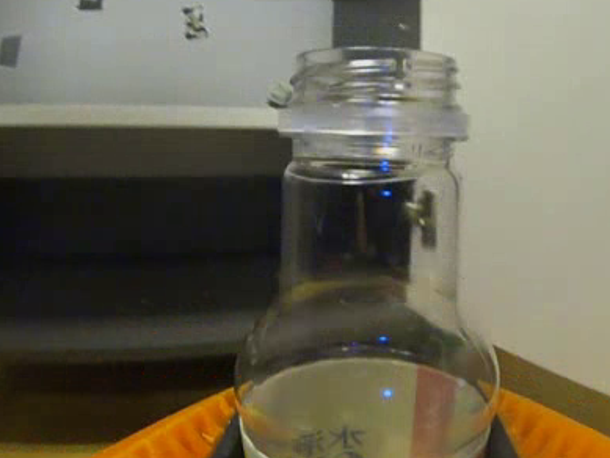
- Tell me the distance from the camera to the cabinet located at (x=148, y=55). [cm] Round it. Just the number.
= 58
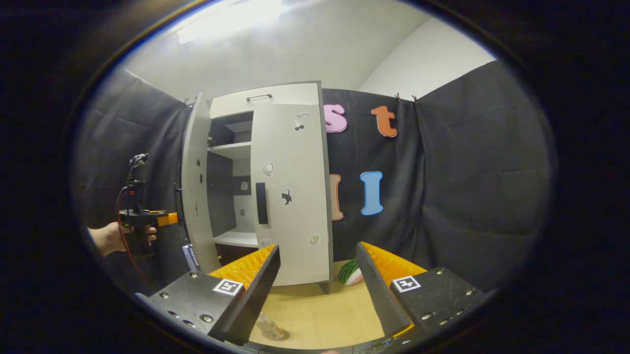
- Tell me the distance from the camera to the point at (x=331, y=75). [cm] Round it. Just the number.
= 214
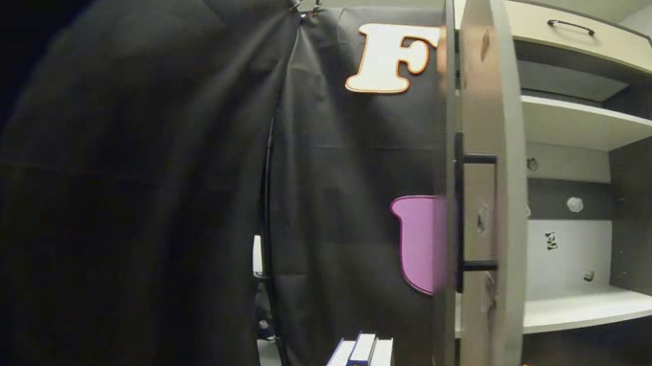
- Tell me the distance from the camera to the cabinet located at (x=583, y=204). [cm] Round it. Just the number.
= 57
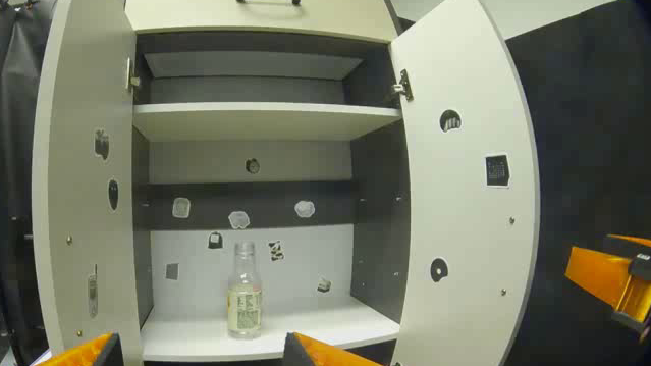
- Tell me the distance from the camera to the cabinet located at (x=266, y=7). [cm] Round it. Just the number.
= 49
